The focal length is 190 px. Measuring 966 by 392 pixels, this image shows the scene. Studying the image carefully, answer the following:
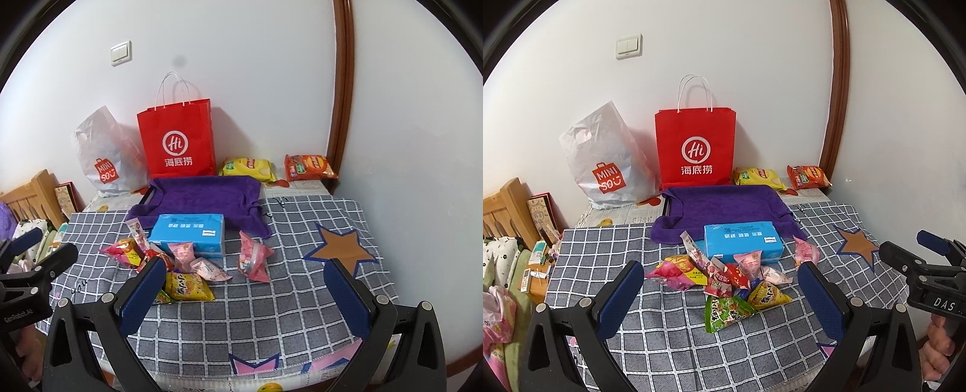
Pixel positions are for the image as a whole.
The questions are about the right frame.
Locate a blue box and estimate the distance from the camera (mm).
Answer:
[743, 241], 360 mm

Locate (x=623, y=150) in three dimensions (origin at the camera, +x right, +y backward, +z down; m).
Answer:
(-0.260, -0.433, -0.159)

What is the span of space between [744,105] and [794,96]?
205 millimetres

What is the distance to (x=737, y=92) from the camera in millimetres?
532

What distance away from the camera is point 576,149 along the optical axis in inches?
14.64

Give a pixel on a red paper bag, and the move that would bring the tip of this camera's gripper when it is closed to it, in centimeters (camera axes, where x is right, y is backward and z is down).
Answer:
(696, 148), offset (-7.1, -38.8, -21.3)

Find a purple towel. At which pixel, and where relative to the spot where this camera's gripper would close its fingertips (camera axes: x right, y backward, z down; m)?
[722,205], offset (0.004, -0.421, -0.046)

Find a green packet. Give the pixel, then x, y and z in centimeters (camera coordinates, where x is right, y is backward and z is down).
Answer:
[726, 313], at (0.9, -25.5, 16.2)

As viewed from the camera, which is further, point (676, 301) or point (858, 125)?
point (858, 125)

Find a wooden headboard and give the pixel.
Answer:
[504, 211]

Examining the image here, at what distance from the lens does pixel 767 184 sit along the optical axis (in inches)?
24.74

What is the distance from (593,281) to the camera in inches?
12.11

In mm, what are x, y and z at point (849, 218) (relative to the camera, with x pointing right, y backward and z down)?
(440, -523, 32)

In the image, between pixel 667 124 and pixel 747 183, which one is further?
pixel 747 183

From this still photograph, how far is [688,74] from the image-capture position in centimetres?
46.3

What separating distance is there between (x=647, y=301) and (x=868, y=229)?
0.74m

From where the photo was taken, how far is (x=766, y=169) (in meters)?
0.73

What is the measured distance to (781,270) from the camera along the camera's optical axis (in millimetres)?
371

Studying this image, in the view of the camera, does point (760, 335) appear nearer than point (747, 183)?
Yes

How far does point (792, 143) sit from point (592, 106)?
2.506 ft

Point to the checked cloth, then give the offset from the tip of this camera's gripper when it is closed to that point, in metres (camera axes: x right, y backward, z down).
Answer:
[670, 347], offset (-0.078, -0.094, 0.181)

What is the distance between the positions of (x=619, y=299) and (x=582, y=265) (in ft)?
1.28

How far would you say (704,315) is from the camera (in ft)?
0.90
